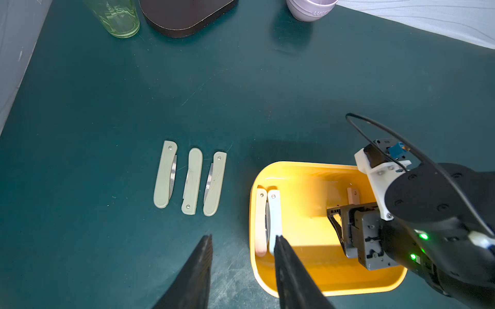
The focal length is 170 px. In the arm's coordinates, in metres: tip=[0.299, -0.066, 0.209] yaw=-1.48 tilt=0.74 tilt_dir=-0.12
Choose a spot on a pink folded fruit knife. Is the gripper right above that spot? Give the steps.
Pink folded fruit knife: at (260, 221)
Where the gripper would land: (223, 214)
Gap right in the picture ≈ 0.058 m
Gap up in the picture ≈ -0.009 m
Picture right, in the arm's axes = (cos(yaw), sin(yaw)) = (cos(-1.48), sin(-1.48)) = (0.091, -0.996)
Picture up, in the arm's axes = (-sin(yaw), cos(yaw)) = (0.996, 0.091)
Move = gap right × picture right + gap up × picture up = 0.058 × (0.091, -0.996) + (-0.009) × (0.996, 0.091) = (-0.004, -0.059) m
New position = tip + move = (0.299, -0.066) + (-0.004, -0.059) = (0.295, -0.125) m
Length of the move = √((-0.004)² + (-0.059)²) = 0.059 m
Lined up (within 0.02 m)? 0.059 ≥ 0.02, so no
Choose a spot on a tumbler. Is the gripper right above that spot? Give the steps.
Tumbler: at (118, 15)
Where the gripper would land: (223, 214)
Gap right in the picture ≈ -0.181 m
Gap up in the picture ≈ 0.297 m
Picture right, in the arm's axes = (cos(yaw), sin(yaw)) = (cos(-1.48), sin(-1.48)) = (0.091, -0.996)
Picture up, in the arm's axes = (-sin(yaw), cos(yaw)) = (0.996, 0.091)
Move = gap right × picture right + gap up × picture up = -0.181 × (0.091, -0.996) + 0.297 × (0.996, 0.091) = (0.279, 0.207) m
New position = tip + move = (0.299, -0.066) + (0.279, 0.207) = (0.578, 0.141) m
Length of the move = √(0.279² + 0.207²) = 0.347 m
Lined up (within 0.02 m)? 0.347 ≥ 0.02, so no
